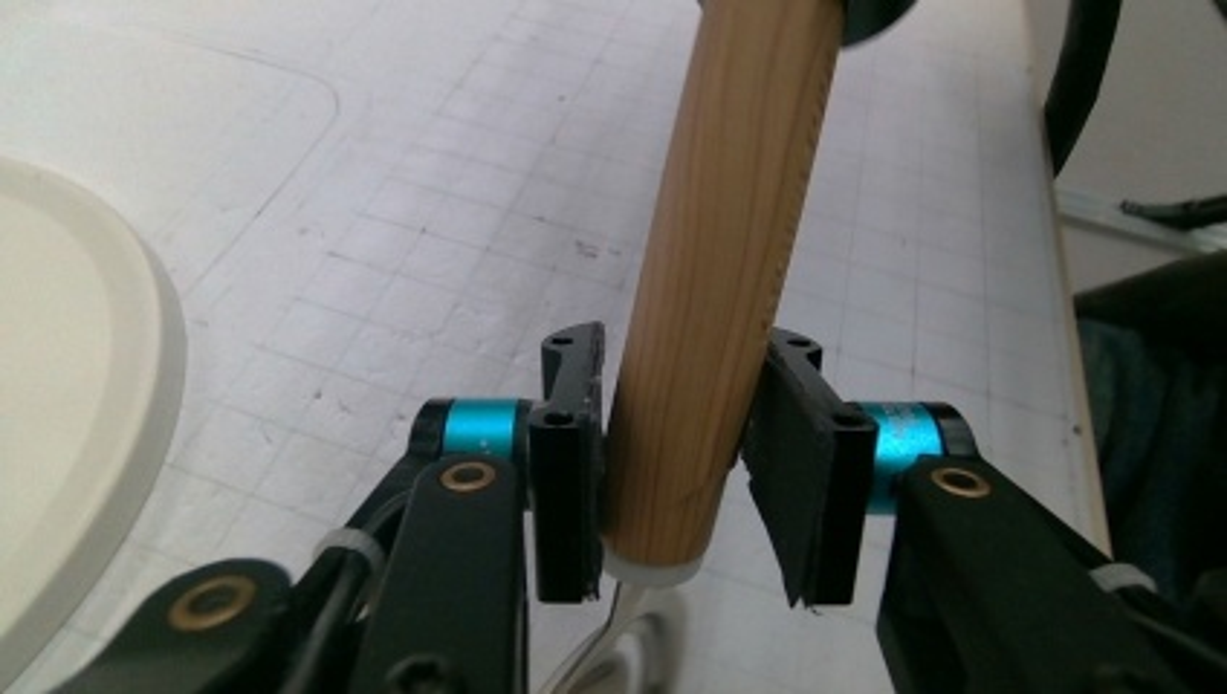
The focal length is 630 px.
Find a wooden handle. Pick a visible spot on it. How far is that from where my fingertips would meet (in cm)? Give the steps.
Where the fingertips would meet: pixel (667, 387), depth ≈ 11.4 cm
Wooden handle: pixel (756, 91), depth ≈ 7.8 cm
Forward = object depth − fingertip depth = 7.8 − 11.4 = -3.6 cm
Right of the fingertips ≈ 0.8 cm
Down from the fingertips ≈ -3.9 cm
Distance = √(forward² + right² + down²) = √((-3.6)² + 0.8² + (-3.9)²) = 5.4 cm
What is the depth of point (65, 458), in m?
0.152
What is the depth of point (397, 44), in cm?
27.1
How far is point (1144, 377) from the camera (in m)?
0.326
